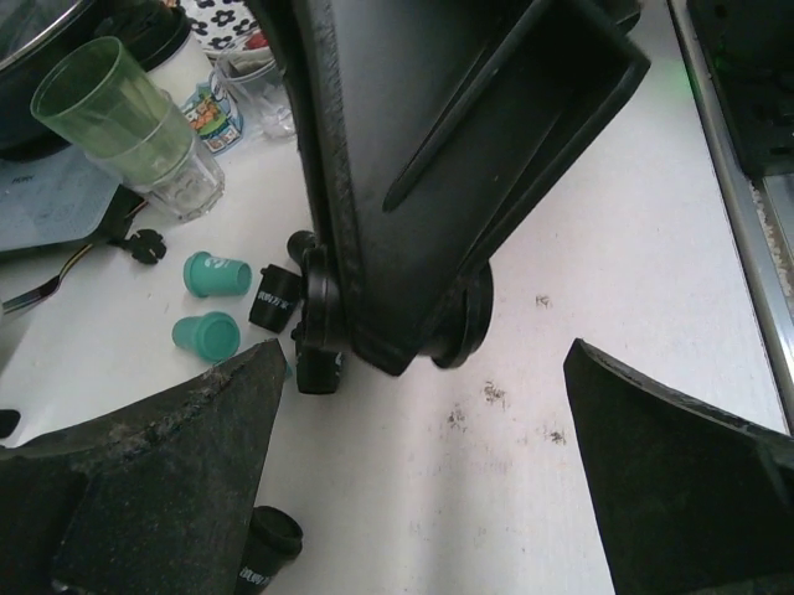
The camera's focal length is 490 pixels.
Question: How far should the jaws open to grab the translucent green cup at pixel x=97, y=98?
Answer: Approximately 0.071 meters.

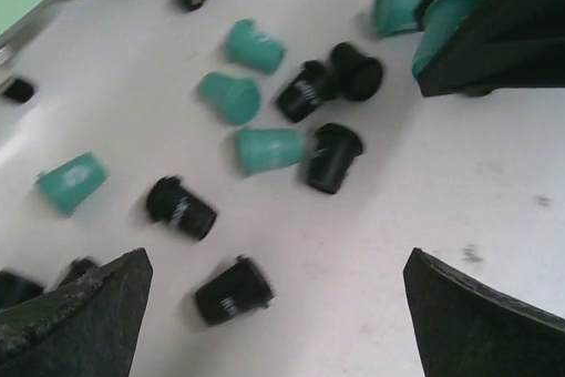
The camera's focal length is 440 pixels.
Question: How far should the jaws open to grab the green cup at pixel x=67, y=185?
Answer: Approximately 0.028 meters.

